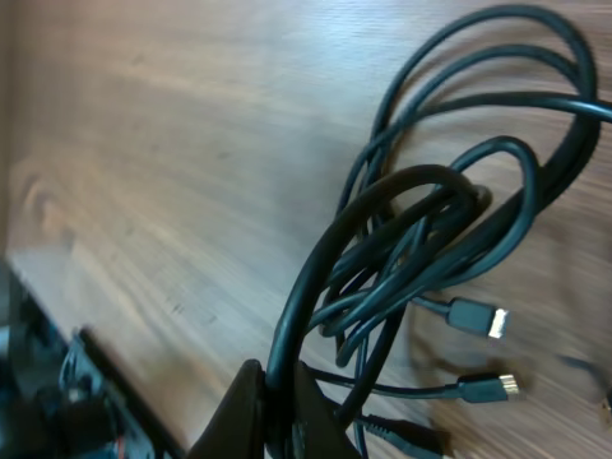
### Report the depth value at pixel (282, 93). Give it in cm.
About 30.5 cm.

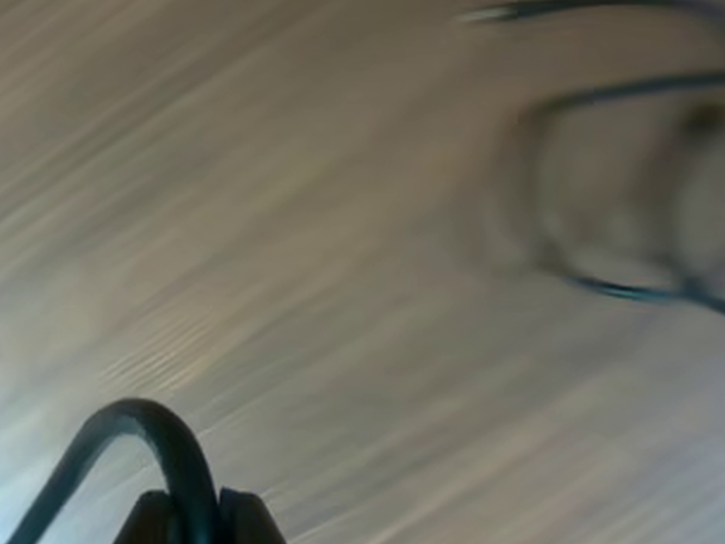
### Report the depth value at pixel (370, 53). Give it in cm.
About 44.5 cm.

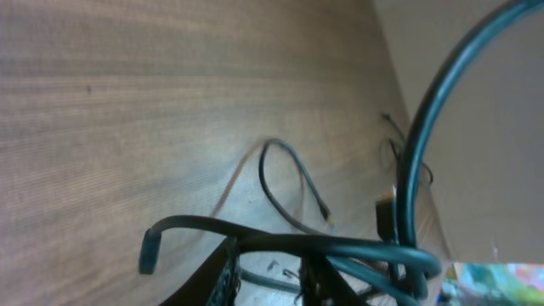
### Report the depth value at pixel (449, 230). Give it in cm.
About 78.5 cm.

